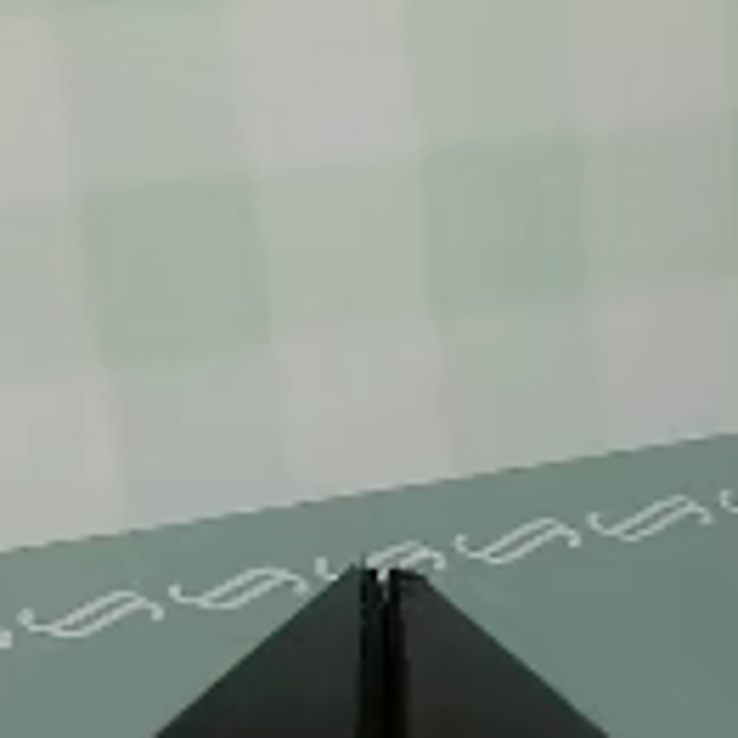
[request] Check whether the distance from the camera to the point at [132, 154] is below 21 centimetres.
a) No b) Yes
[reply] a) No
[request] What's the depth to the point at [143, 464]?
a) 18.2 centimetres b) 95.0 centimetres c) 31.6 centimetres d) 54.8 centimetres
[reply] c) 31.6 centimetres
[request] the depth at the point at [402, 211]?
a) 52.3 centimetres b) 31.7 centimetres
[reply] b) 31.7 centimetres
